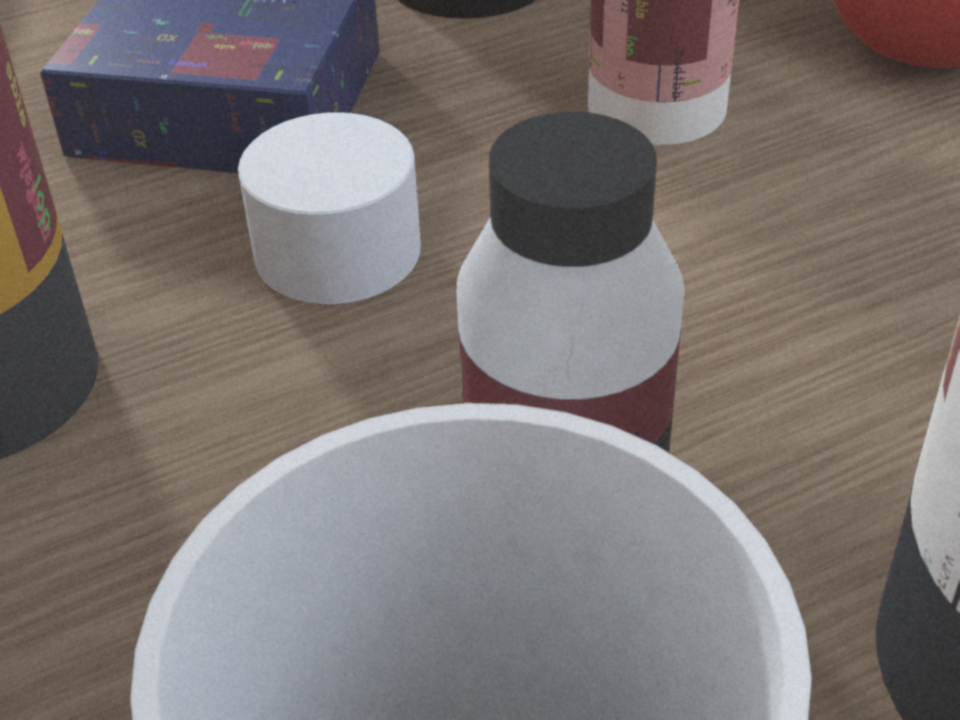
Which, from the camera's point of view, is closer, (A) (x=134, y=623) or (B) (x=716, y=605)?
(B) (x=716, y=605)

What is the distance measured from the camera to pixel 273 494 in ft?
0.601

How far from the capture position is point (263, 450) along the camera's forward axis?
0.326m

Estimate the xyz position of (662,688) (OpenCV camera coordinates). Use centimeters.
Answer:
(2.8, 5.1, 21.1)

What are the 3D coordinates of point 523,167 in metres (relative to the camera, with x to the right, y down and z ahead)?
(0.008, -0.034, 0.243)

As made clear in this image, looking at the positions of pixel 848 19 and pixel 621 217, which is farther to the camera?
pixel 848 19

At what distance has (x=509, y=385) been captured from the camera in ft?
0.846

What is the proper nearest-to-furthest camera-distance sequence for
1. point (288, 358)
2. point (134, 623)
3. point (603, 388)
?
point (603, 388) → point (134, 623) → point (288, 358)

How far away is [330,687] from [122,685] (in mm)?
79

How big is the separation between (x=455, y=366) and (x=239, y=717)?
0.159 m

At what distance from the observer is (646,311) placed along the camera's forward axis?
25.0 cm

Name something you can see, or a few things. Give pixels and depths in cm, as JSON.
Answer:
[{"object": "cylinder", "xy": [331, 207], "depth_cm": 34.5}]

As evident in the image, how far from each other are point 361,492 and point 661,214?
0.707 ft

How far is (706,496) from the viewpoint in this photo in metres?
0.178

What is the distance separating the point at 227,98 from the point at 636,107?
120 millimetres

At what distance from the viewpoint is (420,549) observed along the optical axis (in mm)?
207

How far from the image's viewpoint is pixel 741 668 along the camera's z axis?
0.599ft

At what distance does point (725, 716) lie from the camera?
19.4 cm
